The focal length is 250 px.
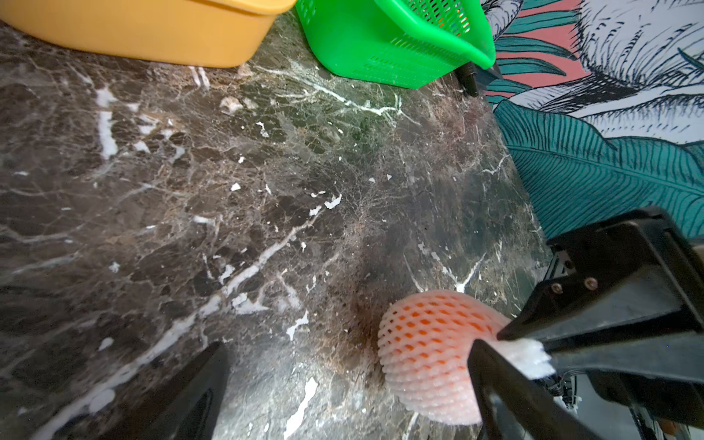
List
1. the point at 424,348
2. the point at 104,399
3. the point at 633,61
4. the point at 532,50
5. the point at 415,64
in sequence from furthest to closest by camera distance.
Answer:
1. the point at 532,50
2. the point at 633,61
3. the point at 415,64
4. the point at 424,348
5. the point at 104,399

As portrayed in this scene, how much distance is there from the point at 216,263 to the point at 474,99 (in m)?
0.573

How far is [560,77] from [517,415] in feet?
2.348

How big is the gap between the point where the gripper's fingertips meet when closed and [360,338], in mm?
102

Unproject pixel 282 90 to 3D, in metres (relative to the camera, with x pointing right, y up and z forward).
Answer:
(-0.053, 0.098, 0.210)

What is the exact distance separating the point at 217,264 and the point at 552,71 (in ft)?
2.437

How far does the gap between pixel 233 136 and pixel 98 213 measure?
0.273 ft

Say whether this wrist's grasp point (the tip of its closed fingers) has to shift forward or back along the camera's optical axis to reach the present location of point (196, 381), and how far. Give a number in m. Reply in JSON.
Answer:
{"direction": "back", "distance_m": 0.019}

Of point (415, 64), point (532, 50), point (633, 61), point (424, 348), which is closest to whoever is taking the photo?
point (424, 348)

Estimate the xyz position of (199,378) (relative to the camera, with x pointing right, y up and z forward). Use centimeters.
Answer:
(-4.6, -4.9, 7.8)

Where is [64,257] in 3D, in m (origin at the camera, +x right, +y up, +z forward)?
(-0.123, -0.018, 0.108)

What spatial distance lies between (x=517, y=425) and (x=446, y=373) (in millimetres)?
57

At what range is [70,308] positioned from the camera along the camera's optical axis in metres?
0.105

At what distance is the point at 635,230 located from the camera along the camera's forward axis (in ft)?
0.387

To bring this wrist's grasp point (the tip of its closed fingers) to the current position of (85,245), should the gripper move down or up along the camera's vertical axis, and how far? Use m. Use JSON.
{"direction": "up", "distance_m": 0.037}

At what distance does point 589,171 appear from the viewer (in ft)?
1.771

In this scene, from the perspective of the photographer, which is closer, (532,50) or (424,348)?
(424,348)

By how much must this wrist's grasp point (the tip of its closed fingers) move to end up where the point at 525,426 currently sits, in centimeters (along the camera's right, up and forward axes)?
(4.8, -0.3, -2.9)

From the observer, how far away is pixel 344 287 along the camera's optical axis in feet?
0.633

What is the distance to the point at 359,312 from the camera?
7.64 inches

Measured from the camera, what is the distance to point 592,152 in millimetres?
530

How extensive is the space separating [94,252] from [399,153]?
10.49 inches

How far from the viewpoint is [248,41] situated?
0.159 m

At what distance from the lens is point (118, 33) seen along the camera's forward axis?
4.74 inches

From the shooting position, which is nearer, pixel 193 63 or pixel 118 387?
pixel 118 387

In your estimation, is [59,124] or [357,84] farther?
[357,84]

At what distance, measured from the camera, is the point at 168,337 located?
12.1cm
